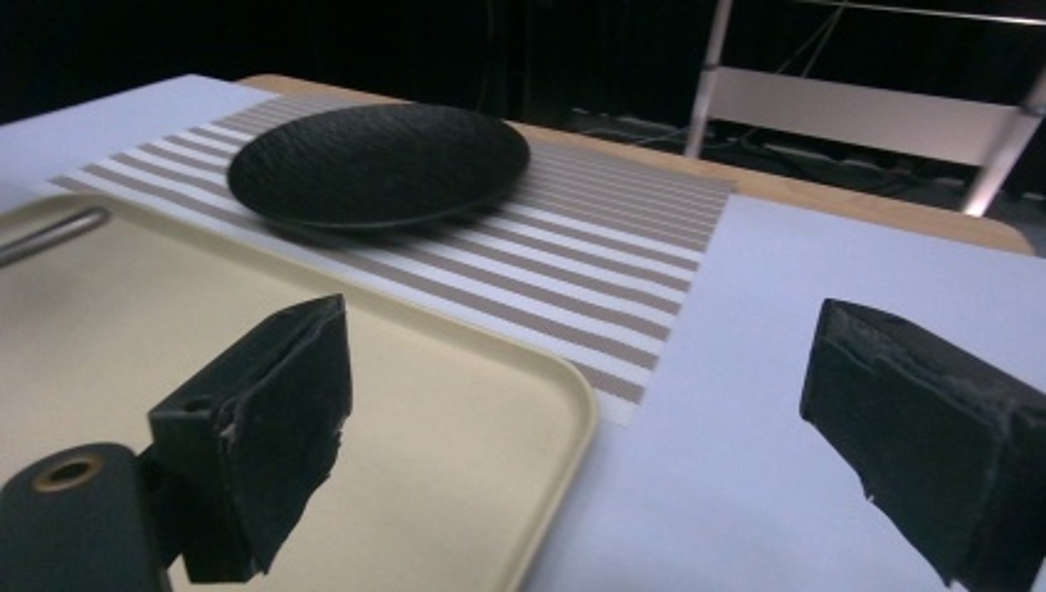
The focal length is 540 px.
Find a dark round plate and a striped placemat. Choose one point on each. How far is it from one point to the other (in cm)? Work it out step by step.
Dark round plate: pixel (368, 166), depth ≈ 39.7 cm
Striped placemat: pixel (561, 267), depth ≈ 31.4 cm
Offset across the image ≈ 15.8 cm
Depth offset = 39.7 - 31.4 = 8.3 cm
Distance = √(offset across the image² + depth offset²) = √(15.8² + 8.3²) = 17.8 cm
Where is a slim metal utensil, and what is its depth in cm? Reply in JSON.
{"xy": [90, 218], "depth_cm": 33.3}
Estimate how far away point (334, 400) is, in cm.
8.0
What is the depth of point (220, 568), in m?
0.063
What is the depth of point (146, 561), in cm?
4.6
